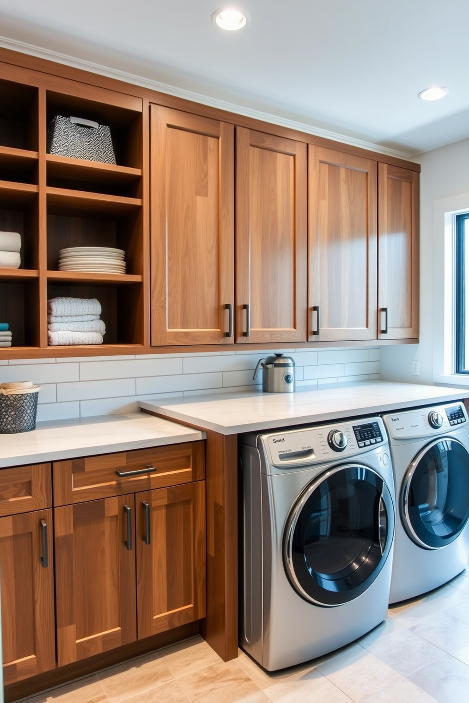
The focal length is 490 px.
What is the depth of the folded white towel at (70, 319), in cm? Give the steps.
Opposite edges: (47, 319), (99, 318)
Real size ~ 21.7 cm
Size in the image = sqrt((99 - 47)**2 + (319 - 318)**2) = 52 px
Depth = focal length * real size / size in the image = 490 * 21.7 / 52 = 204.5 cm
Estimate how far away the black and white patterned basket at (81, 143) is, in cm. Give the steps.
Opposite edges: (47, 133), (112, 143)
Real size ~ 27.4 cm
Size in the image = sqrt((112 - 47)**2 + (143 - 133)**2) = 66 px
Depth = focal length * real size / size in the image = 490 * 27.4 / 66 = 203.4 cm
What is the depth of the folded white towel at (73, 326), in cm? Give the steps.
Opposite edges: (48, 324), (105, 327)
Real size ~ 24.1 cm
Size in the image = sqrt((105 - 48)**2 + (327 - 324)**2) = 57 px
Depth = focal length * real size / size in the image = 490 * 24.1 / 57 = 207.2 cm
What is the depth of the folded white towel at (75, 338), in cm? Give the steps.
Opposite edges: (47, 338), (103, 338)
Real size ~ 22.7 cm
Size in the image = 103 - 47 = 56 px
Depth = focal length * real size / size in the image = 490 * 22.7 / 56 = 198.6 cm
